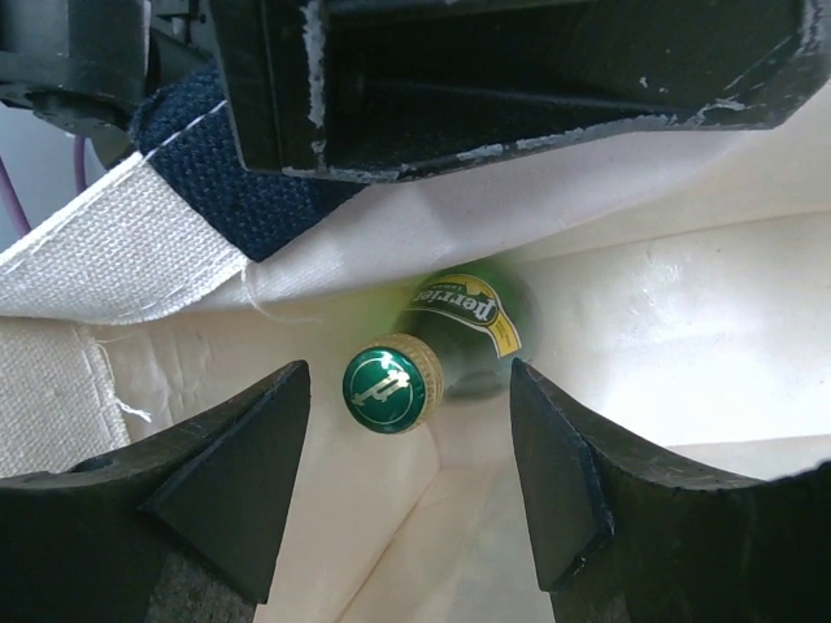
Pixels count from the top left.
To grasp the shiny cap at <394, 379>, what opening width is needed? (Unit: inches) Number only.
1.1

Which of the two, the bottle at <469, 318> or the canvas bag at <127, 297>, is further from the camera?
bottle

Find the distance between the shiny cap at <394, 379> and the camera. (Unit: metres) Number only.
0.142

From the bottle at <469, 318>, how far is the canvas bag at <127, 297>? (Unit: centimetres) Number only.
12.3

